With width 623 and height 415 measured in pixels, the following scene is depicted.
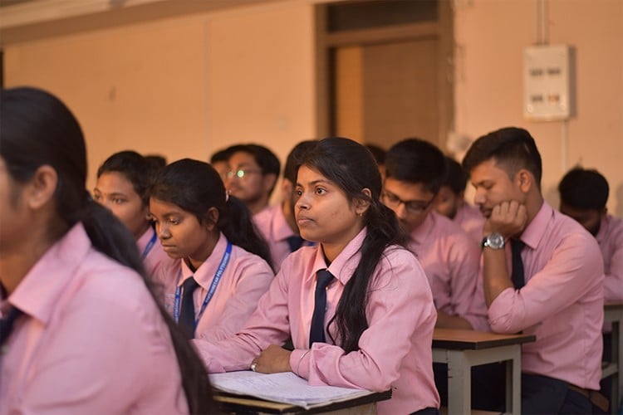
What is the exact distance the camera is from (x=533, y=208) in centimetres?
348

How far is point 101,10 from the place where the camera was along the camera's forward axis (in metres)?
6.41

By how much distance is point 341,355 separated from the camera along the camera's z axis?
2.35 meters

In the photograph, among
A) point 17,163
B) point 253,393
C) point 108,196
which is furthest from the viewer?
point 108,196

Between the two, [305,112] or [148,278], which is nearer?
[148,278]

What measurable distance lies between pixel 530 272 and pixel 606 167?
2187 mm

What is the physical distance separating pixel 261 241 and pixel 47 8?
402 cm

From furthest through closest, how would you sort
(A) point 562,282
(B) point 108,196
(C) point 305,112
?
(C) point 305,112 > (B) point 108,196 > (A) point 562,282

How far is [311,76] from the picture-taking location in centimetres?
646

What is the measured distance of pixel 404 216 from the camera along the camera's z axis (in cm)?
379

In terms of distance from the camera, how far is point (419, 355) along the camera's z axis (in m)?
2.55

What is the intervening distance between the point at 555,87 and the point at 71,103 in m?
4.37

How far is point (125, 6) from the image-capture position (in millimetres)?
6312

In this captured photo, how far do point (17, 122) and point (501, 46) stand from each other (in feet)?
15.4

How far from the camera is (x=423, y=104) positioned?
6254 mm

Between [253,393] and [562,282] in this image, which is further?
[562,282]

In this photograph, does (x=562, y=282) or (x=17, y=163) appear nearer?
(x=17, y=163)

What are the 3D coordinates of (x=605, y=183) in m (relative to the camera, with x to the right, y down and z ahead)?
(1.48, -0.12, 4.57)

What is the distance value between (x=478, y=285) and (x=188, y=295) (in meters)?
1.25

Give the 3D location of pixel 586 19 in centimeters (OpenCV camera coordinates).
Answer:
(163, -111, 539)

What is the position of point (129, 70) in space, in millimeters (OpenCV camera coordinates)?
(-1494, -1125, 7508)

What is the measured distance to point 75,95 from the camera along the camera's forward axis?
26.1 ft

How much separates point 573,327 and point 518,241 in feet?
1.25
